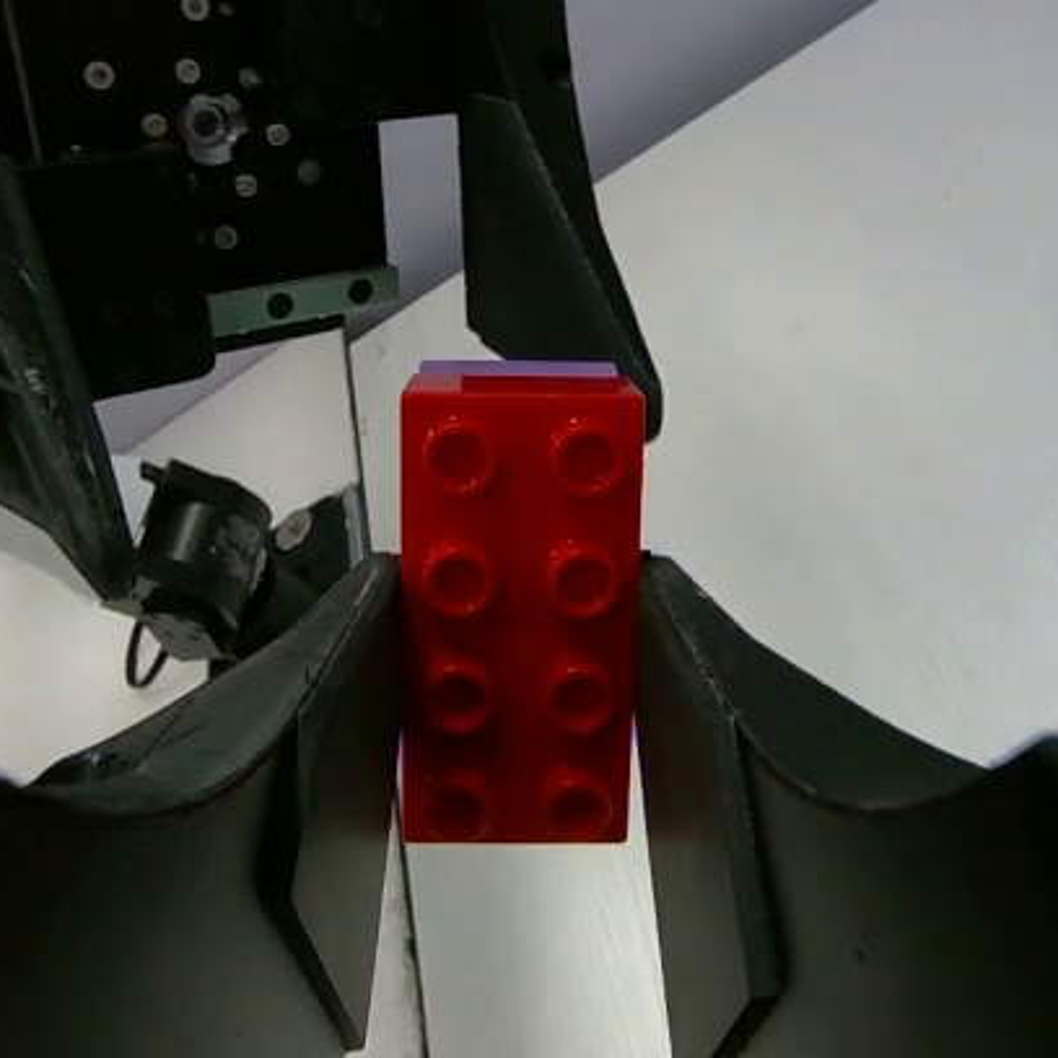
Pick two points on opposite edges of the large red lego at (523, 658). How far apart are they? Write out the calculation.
True size ≈ 6.4 cm
Edges: (523, 369), (523, 841)
Size in pixels = 841 - 369 = 472 px
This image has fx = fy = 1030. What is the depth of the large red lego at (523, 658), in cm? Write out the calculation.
Depth = focal length × true size / size in pixels = 1030 × 6.4 / 472 = 14.0 cm
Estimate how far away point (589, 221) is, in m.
0.20
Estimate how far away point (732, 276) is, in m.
0.60
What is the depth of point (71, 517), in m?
0.15
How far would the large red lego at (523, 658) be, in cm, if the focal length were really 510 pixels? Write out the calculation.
Depth = focal length × true size / size in pixels = 510 × 6.4 / 472 = 6.9 cm
